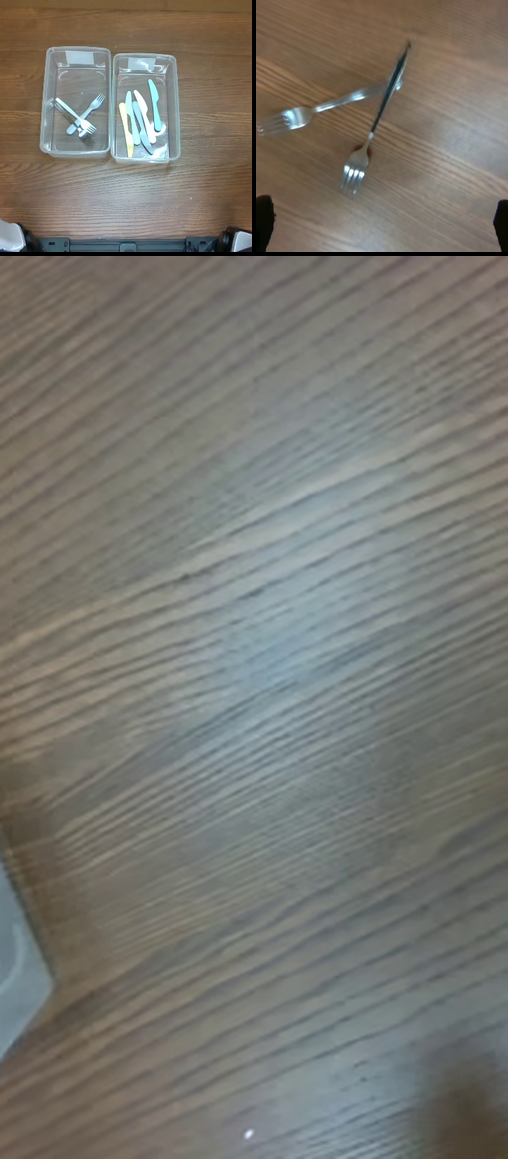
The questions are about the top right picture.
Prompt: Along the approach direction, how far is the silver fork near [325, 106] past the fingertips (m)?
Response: Close to 0.209 m.

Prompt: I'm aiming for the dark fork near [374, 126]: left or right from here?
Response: My answer: left.

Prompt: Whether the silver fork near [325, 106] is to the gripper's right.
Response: no

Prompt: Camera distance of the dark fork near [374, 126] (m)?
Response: 0.293 m.

